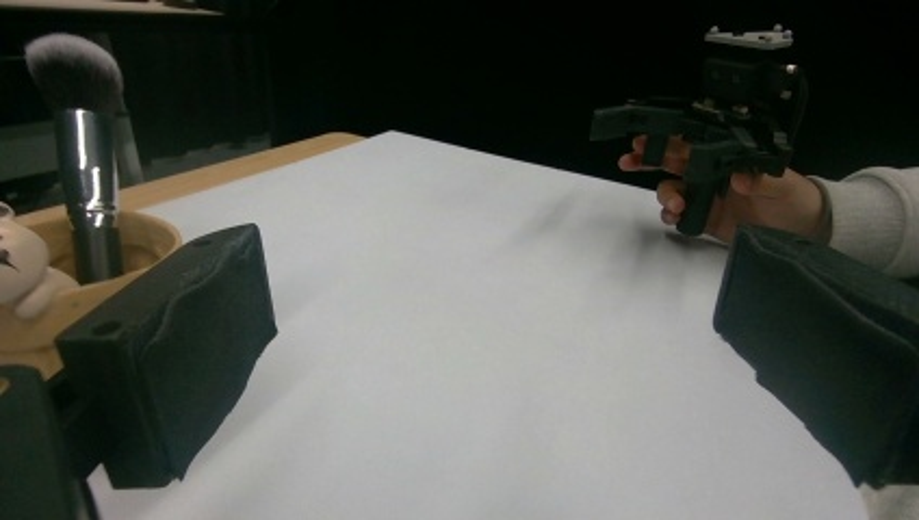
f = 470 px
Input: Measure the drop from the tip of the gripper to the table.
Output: The drop is 12.4 cm.
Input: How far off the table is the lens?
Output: It's 17.8 cm up.
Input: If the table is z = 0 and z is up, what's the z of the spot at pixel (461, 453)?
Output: It's 0.0 cm up.
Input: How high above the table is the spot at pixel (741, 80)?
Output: Its height is 15.2 cm.
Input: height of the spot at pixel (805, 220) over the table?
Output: It's 5.3 cm up.
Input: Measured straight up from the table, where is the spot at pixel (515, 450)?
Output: Its height is 0.0 cm.
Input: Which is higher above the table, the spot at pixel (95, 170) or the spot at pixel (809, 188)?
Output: The spot at pixel (95, 170) is higher.
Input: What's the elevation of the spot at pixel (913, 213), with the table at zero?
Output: It's 7.3 cm up.
